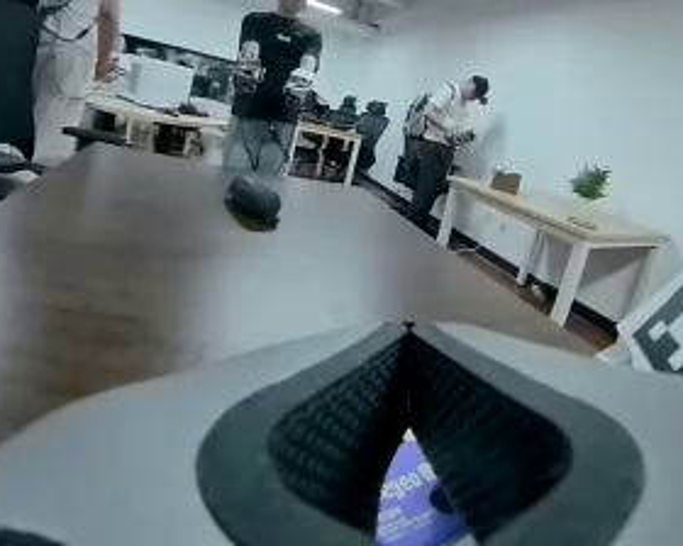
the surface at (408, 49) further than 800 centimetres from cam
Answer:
No
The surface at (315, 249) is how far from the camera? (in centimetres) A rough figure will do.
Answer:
The camera is 64 centimetres from the surface at (315, 249).
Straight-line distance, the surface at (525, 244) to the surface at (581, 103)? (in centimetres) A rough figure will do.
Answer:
Somewhere around 120 centimetres.
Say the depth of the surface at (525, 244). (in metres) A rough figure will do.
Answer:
I'd estimate 2.76 metres.
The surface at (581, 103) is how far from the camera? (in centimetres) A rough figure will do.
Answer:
Roughly 205 centimetres from the viewpoint.
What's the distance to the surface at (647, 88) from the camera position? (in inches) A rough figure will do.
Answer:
Maybe 63 inches.
